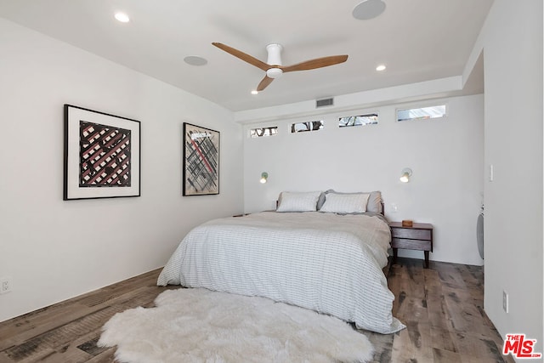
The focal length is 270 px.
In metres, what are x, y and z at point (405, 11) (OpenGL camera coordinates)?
(1.06, 1.36, -2.19)

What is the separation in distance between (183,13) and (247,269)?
7.36 ft

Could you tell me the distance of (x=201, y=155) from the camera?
4309 mm

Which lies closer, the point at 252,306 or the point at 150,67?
the point at 252,306

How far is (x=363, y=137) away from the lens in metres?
4.34

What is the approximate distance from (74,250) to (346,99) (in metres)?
3.93

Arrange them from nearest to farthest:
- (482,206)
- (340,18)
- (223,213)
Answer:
(340,18) → (482,206) → (223,213)

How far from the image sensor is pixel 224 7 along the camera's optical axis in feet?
7.03

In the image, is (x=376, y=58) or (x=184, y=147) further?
(x=184, y=147)

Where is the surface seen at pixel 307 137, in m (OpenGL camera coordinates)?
(0.61, 0.77, -4.78)

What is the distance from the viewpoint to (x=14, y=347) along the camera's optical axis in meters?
1.86

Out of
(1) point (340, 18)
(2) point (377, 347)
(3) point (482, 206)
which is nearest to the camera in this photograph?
(2) point (377, 347)

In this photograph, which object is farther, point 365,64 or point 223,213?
point 223,213

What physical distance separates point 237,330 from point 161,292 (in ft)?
3.79

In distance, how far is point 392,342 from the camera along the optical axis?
1857mm

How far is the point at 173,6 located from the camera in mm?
2129

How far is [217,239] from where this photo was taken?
8.82ft

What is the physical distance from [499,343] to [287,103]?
3.87 metres

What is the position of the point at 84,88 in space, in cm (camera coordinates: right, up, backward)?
(-193, 95, -282)

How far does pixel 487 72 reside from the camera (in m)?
2.19

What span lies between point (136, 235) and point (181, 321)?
1.63 metres

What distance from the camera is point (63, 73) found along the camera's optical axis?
266 centimetres

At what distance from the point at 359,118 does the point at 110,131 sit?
3.50 metres
